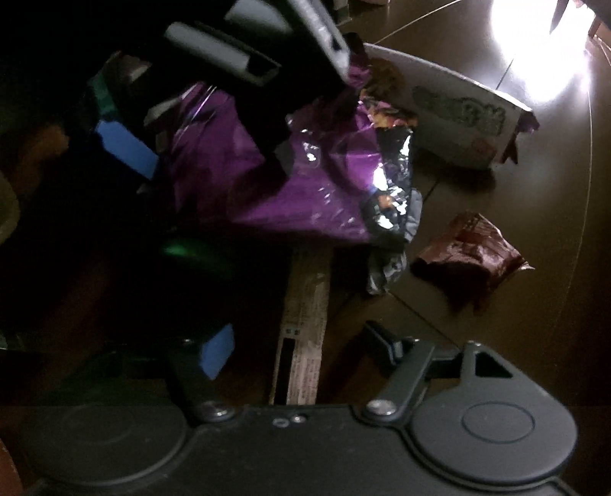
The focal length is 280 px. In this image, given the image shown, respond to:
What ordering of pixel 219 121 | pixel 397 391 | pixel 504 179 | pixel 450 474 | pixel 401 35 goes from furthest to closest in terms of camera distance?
1. pixel 401 35
2. pixel 504 179
3. pixel 219 121
4. pixel 397 391
5. pixel 450 474

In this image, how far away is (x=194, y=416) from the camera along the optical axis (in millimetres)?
54

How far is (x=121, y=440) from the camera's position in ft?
0.133

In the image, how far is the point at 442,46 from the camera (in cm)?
26.3

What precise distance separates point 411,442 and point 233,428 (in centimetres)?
3.7

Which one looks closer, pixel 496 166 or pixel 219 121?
pixel 219 121

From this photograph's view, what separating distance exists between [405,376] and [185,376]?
6.0 cm

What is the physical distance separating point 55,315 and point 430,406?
0.290 m

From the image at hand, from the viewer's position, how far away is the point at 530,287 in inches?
6.50

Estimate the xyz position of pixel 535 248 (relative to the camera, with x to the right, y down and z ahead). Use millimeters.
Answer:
(200, -9, 175)

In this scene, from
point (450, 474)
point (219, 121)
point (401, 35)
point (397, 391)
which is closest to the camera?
point (450, 474)

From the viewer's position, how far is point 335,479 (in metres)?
0.038

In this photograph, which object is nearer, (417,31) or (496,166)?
(496,166)

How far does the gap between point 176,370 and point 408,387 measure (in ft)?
0.208

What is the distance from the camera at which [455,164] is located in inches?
8.16

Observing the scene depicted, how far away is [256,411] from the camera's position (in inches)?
2.26

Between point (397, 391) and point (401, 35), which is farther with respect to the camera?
point (401, 35)

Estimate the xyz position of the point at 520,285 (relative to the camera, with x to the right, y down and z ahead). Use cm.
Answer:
(17.1, 1.9, 16.7)

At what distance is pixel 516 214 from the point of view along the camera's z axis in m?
0.186

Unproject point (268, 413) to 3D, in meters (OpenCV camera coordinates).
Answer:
(-0.006, 0.034, 0.057)

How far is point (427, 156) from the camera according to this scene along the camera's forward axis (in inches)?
8.34

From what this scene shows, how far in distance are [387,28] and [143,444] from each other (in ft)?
1.493

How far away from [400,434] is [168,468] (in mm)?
46
